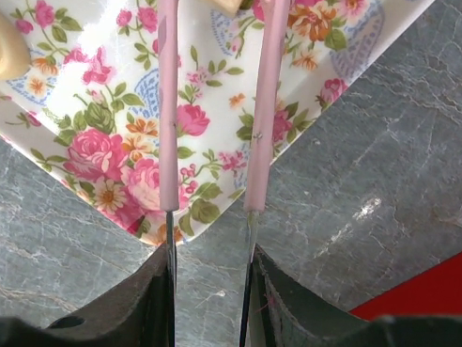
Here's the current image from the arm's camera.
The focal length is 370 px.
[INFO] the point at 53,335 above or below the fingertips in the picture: below
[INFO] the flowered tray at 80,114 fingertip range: 3 in
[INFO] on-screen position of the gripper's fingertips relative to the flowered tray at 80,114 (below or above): below
